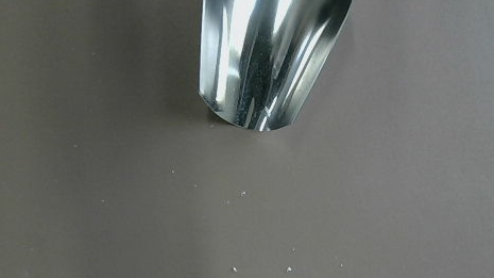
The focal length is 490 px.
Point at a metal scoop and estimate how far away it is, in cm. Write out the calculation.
Position in the image: (272, 25)
Edge pixels: (202, 15), (344, 23)
Span in pixels = √((344 - 202)² + (23 - 15)²) = 142 px
Actual span ≈ 9.3 cm
Distance from the camera = focal length · actual span / span in pixels = 490 · 9.3 / 142 = 32.1 cm
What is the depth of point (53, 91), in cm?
35.2
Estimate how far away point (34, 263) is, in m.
0.352
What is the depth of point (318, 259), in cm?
35.6
